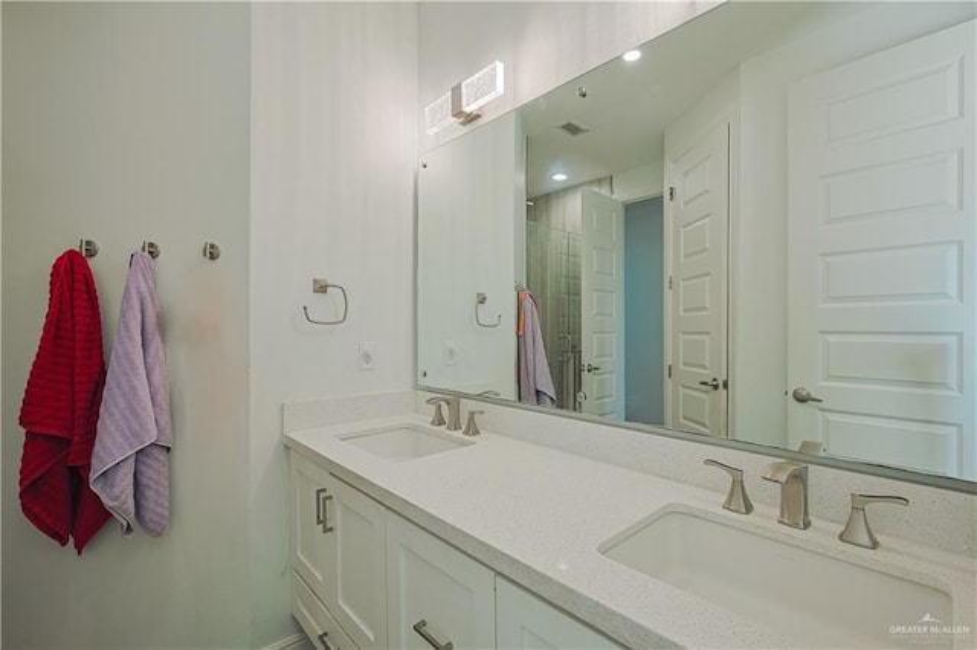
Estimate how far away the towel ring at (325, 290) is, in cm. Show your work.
Edges: (324, 279), (324, 326)
True size ≈ 17.7 cm
Size in pixels = 326 − 279 = 47 px
Focal length ≈ 430 px
Distance from the camera = focal length × true size / size in pixels = 430 × 17.7 / 47 = 161.9 cm
